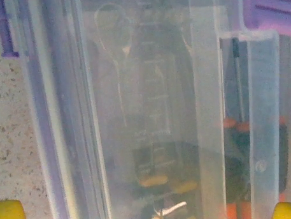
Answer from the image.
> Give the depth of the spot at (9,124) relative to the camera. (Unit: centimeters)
Approximately 17.0 centimeters.
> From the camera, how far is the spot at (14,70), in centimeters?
16.8 centimeters, roughly.
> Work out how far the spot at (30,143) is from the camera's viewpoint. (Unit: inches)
Roughly 6.9 inches.
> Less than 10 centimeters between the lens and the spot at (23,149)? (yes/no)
no
